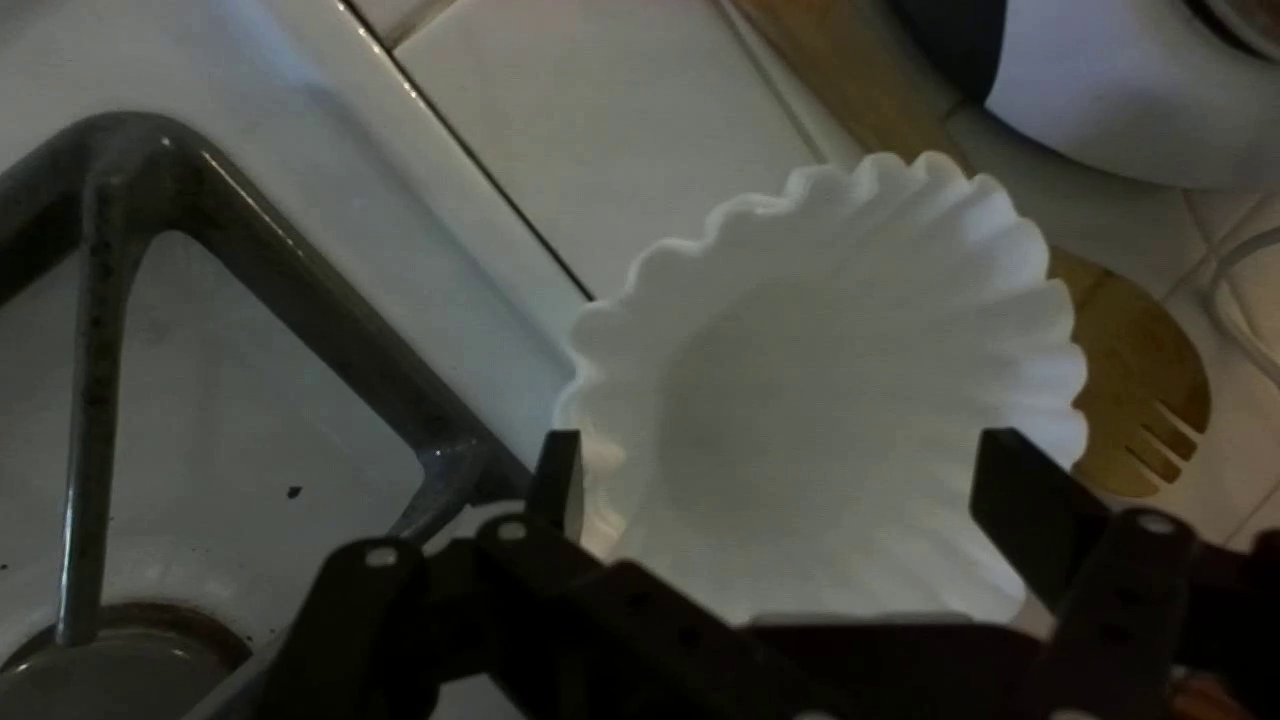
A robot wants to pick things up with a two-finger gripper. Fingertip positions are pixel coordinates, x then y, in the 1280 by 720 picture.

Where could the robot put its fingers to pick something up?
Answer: [[400, 445], [500, 520]]

